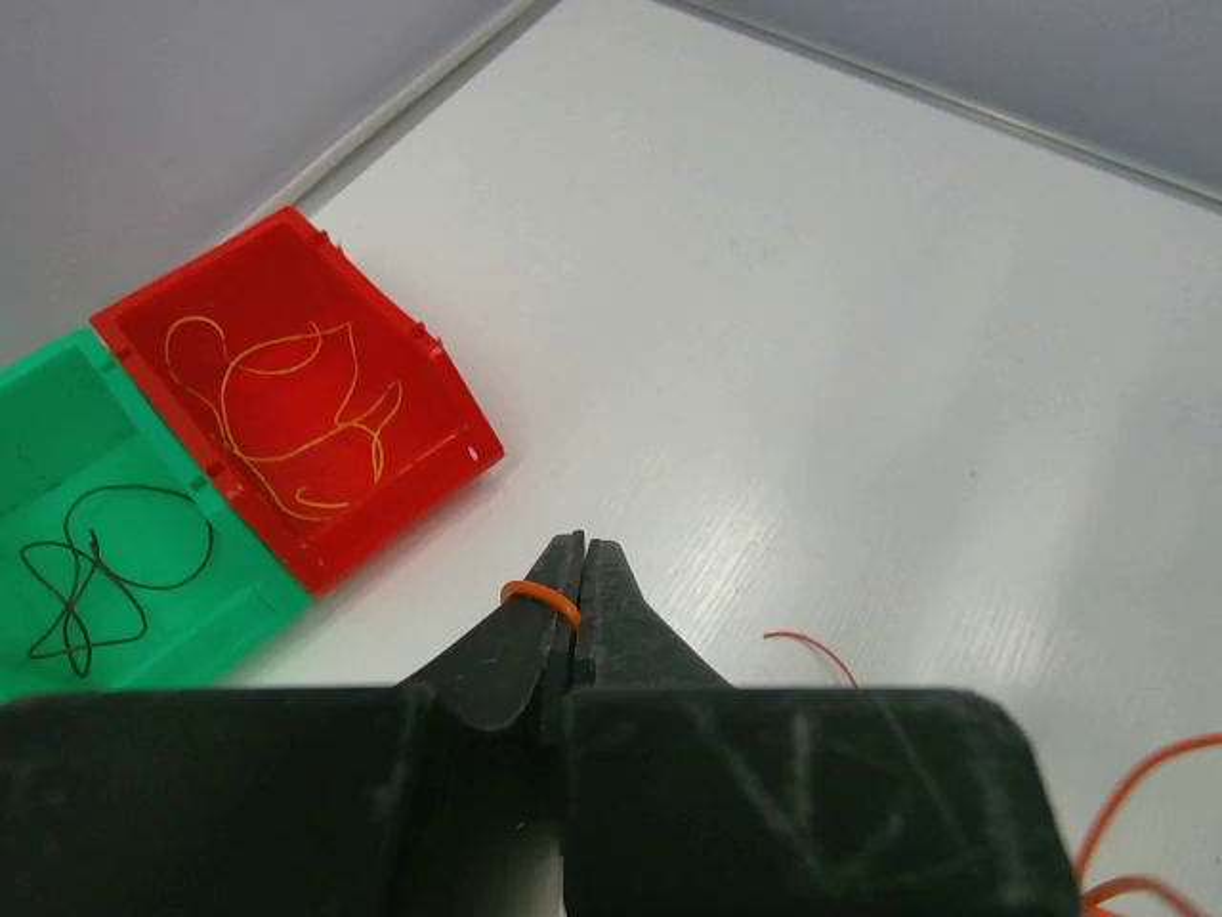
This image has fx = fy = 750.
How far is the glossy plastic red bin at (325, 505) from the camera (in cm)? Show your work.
Actual span ≈ 18.2 cm
Edge pixels: (205, 254), (408, 522)
Span in pixels = √((408 − 205)² + (522 − 254)²) = 336 px
Depth = focal length × actual span ÷ span in pixels = 750 × 18.2 ÷ 336 = 40.6 cm
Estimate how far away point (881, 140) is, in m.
0.550
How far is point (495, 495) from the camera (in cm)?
41.6
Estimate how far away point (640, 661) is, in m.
0.084
